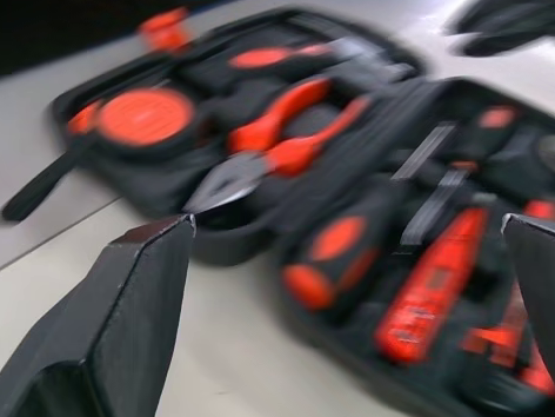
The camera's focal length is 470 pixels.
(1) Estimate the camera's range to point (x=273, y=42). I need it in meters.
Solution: 0.339 m
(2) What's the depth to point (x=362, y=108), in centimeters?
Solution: 29.0 cm
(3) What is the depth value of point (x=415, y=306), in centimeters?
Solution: 19.4 cm
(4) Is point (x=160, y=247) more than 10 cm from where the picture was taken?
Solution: no
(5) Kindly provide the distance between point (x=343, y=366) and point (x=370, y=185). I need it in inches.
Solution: 3.7 in
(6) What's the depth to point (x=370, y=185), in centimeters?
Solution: 24.0 cm
